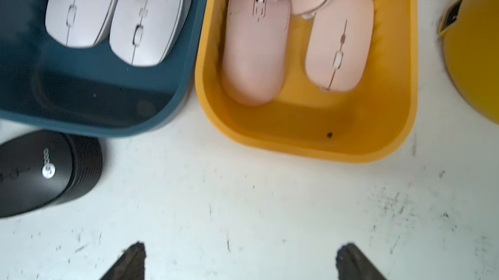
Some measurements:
**Question:** The black mouse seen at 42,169 gets reached by a sideways scan starting at the image centre if the scan goes which way, left or right?
(A) right
(B) left
**Answer:** B

**Question:** With x increasing rightward, is the step dx from the image centre to the blue box seen at 34,81 positive?
(A) yes
(B) no
**Answer:** B

**Question:** If this photo were printed as a transparency, would the blue box seen at 34,81 appear on the left or right when viewed face-up?
(A) left
(B) right
**Answer:** A

**Question:** If we cropped this photo down to only its left half, would the black mouse still be in it?
(A) yes
(B) no
**Answer:** A

